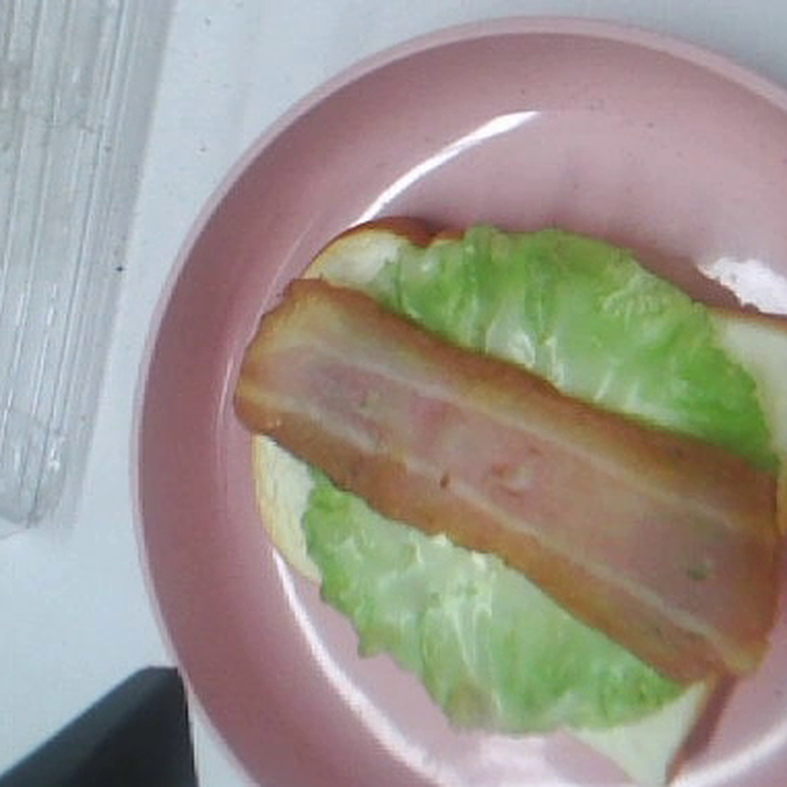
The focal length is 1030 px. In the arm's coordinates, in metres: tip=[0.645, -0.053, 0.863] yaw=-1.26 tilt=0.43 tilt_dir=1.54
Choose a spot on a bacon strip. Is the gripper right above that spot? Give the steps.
Bacon strip: at (641, 525)
Where the gripper would land: (677, 510)
Offset right in the image ~ -0.007 m
Offset up in the image ~ -0.004 m
Image right, in the arm's axes = (cos(yaw), sin(yaw)) = (cos(-1.26), sin(-1.26)) = (0.306, -0.952)
Image up, in the arm's axes = (-sin(yaw), cos(yaw)) = (0.952, 0.306)
Move = offset right * image right + offset up * image up = -0.007 * (0.306, -0.952) + (-0.004) * (0.952, 0.306) = (-0.006, 0.005) m
New position = tip + move = (0.645, -0.053) + (-0.006, 0.005) = (0.639, -0.048) m
Length of the move = sqrt((-0.006)**2 + 0.005**2) = 0.008 m
Lined up (within 0.02 m)? 0.008 < 0.02, so yes
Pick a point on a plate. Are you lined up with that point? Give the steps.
Plate: at (626, 135)
Where the gripper would land: (677, 510)
Offset right in the image ~ -0.022 m
Offset up in the image ~ 0.076 m
Image right, in the arm's axes = (cos(yaw), sin(yaw)) = (cos(-1.26), sin(-1.26)) = (0.306, -0.952)
Image up, in the arm's axes = (-sin(yaw), cos(yaw)) = (0.952, 0.306)
Move = offset right * image right + offset up * image up = -0.022 * (0.306, -0.952) + 0.076 * (0.952, 0.306) = (0.066, 0.044) m
New position = tip + move = (0.645, -0.053) + (0.066, 0.044) = (0.711, -0.009) m
Length of the move = sqrt(0.066**2 + 0.044**2) = 0.079 m
Lined up (within 0.02 m)? 0.079 >= 0.02, so no
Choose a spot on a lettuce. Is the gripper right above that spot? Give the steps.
Lettuce: at (562, 304)
Where the gripper would land: (677, 510)
Offset right in the image ~ -0.027 m
Offset up in the image ~ 0.040 m
Image right, in the arm's axes = (cos(yaw), sin(yaw)) = (cos(-1.26), sin(-1.26)) = (0.306, -0.952)
Image up, in the arm's axes = (-sin(yaw), cos(yaw)) = (0.952, 0.306)
Move = offset right * image right + offset up * image up = -0.027 * (0.306, -0.952) + 0.040 * (0.952, 0.306) = (0.030, 0.038) m
New position = tip + move = (0.645, -0.053) + (0.030, 0.038) = (0.675, -0.015) m
Length of the move = sqrt(0.030**2 + 0.038**2) = 0.048 m
Lined up (within 0.02 m)? 0.048 >= 0.02, so no
